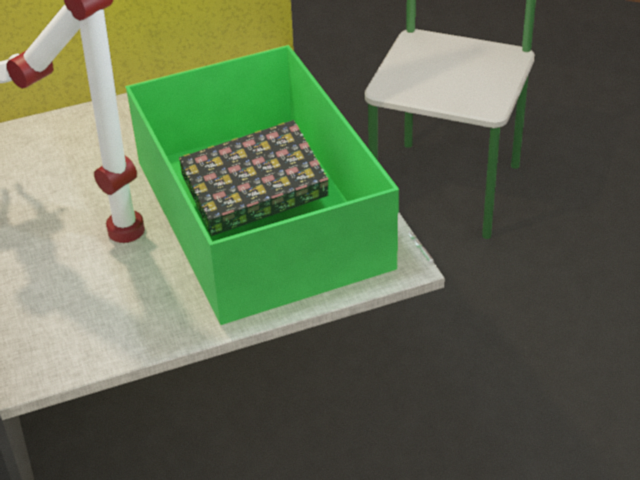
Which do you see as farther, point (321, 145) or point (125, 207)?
point (321, 145)

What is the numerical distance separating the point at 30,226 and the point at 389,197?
84.7 cm

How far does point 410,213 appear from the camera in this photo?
378.3 cm

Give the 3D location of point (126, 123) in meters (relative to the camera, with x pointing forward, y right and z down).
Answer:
(2.916, -0.486, -0.292)

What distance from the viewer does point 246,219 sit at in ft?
8.256

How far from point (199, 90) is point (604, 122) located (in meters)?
1.904

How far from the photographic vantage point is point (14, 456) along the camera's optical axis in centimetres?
231.1

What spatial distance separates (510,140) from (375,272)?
1.745 m

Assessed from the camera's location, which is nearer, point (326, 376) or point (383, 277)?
point (383, 277)

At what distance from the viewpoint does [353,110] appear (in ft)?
13.875

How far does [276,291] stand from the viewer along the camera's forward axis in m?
2.375

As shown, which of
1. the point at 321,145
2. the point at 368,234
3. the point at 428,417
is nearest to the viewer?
the point at 368,234

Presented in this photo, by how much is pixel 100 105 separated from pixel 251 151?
384 mm

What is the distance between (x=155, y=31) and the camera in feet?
9.633

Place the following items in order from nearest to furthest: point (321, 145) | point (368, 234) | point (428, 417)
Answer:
point (368, 234), point (321, 145), point (428, 417)

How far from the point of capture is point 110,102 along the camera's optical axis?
7.678 feet

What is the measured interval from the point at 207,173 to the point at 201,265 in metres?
0.257

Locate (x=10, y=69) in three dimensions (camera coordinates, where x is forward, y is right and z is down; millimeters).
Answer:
(2322, -618, -341)

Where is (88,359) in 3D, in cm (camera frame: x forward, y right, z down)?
(231.3, -46.1, 23.8)

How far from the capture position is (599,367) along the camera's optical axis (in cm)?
325.5

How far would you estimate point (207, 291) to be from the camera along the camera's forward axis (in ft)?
7.874

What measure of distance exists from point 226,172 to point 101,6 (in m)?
0.503

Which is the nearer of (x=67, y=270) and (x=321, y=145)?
(x=67, y=270)
